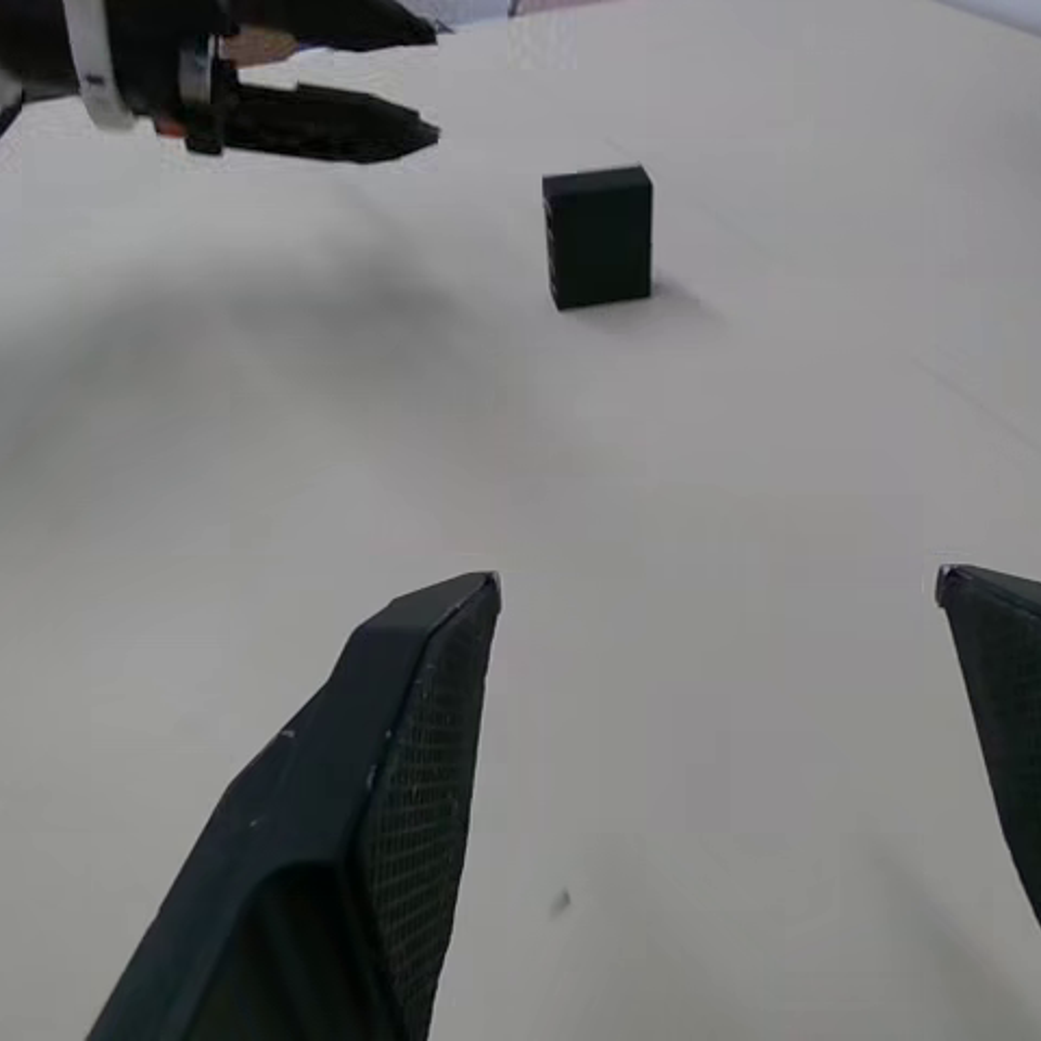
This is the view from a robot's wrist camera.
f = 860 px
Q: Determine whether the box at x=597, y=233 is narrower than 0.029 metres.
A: no
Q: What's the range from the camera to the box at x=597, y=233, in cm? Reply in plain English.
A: In this image, the depth of the box at x=597, y=233 is roughly 35.7 centimetres.
